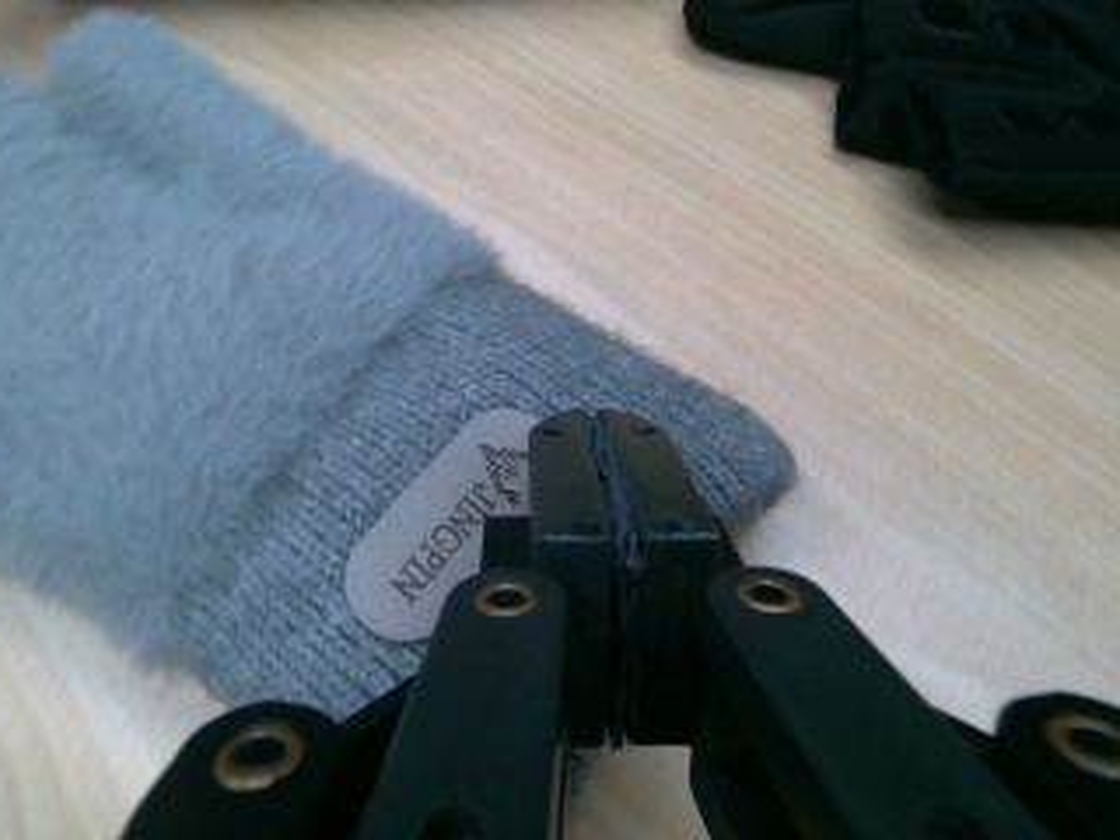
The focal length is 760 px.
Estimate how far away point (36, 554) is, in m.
0.115
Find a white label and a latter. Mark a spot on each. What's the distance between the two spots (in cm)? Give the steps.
White label: pixel (435, 526), depth ≈ 10.9 cm
Latter: pixel (1079, 106), depth ≈ 15.5 cm
Gap in the image plane ≈ 15.0 cm
Depth gap = 15.5 − 10.9 = 4.6 cm
Straight-line distance = √(gap in the image plane² + depth gap²) = √(15.0² + 4.6²) = 15.7 cm
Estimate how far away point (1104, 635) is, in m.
0.124
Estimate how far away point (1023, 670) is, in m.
0.122
